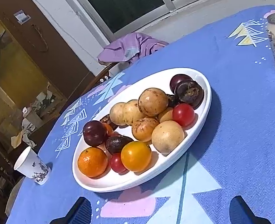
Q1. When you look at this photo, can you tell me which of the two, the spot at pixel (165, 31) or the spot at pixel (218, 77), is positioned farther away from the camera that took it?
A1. The spot at pixel (165, 31).

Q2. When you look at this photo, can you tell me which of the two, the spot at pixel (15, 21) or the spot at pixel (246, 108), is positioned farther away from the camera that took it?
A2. The spot at pixel (15, 21).

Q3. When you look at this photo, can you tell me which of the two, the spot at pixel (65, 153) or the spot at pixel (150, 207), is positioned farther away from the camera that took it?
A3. The spot at pixel (65, 153).

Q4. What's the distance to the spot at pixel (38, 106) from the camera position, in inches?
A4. 68.3in.

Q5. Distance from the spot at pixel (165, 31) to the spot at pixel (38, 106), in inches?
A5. 51.5in.

